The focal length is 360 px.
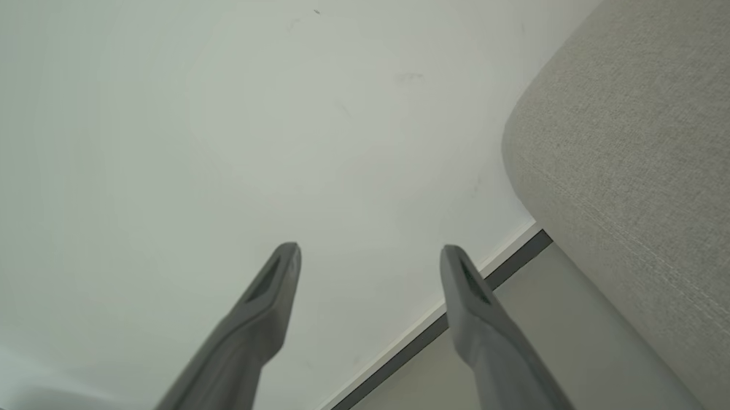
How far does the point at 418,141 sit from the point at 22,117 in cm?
65.0

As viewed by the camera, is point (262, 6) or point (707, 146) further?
point (262, 6)

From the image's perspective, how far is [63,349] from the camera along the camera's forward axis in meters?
0.810

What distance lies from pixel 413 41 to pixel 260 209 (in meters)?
0.386

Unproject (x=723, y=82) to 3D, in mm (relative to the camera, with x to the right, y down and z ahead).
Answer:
(219, -76, 206)

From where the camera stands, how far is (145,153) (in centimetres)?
61.2

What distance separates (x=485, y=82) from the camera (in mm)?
575

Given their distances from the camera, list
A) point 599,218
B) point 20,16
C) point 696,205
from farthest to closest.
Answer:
point 20,16, point 599,218, point 696,205

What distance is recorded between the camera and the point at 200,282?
73.4 centimetres

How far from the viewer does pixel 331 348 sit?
2.721 feet

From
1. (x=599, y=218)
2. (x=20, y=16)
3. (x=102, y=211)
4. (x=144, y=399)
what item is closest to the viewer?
(x=599, y=218)

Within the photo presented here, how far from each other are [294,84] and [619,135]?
452mm

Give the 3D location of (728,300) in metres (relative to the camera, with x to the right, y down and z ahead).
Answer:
(0.188, 0.049, 0.166)

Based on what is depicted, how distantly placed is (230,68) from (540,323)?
2.214 feet

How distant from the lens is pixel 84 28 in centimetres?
52.6

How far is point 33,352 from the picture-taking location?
31.98 inches

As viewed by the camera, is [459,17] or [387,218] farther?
[387,218]

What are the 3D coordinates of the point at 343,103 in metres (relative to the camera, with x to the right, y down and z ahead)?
(-0.035, -0.163, 0.585)

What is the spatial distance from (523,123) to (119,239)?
0.731 metres

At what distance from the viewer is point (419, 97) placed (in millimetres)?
583

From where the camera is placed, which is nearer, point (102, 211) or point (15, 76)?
point (15, 76)

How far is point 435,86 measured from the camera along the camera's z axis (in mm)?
576

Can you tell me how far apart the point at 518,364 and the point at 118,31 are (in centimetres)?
67.0
